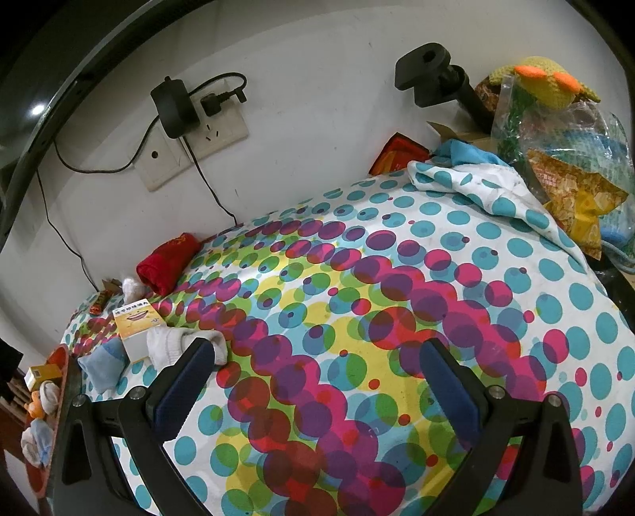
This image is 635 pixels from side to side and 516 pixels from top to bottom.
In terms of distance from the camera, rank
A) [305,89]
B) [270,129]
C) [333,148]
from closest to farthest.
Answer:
[305,89] < [270,129] < [333,148]

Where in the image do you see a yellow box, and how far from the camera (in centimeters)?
[137, 322], 19.0 centimeters

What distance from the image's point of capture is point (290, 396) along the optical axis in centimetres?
13.8

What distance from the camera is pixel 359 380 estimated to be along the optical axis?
0.132m

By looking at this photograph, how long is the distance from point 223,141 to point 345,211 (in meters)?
0.179

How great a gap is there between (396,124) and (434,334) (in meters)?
0.277

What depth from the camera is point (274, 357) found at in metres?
0.164

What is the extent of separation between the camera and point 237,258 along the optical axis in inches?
11.07

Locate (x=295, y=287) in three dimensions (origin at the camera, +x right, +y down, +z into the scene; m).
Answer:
(-0.019, 0.015, 0.211)

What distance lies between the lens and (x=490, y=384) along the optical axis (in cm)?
9.8

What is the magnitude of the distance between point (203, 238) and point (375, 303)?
292mm

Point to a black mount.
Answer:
[433, 76]

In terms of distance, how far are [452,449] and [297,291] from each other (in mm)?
165

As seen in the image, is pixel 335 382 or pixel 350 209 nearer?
pixel 335 382

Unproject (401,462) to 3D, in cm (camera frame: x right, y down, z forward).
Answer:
(4.2, 9.6, 8.8)

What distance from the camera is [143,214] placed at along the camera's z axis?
1.001 feet

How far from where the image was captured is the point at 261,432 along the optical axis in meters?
0.124

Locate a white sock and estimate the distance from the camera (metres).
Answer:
(179, 345), 0.153 metres

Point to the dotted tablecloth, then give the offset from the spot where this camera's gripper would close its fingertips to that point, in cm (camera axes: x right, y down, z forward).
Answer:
(357, 318), offset (2.7, -0.3, 3.6)

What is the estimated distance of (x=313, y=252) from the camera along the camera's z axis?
0.238 meters

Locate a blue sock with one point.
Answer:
[103, 363]

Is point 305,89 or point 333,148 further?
point 333,148
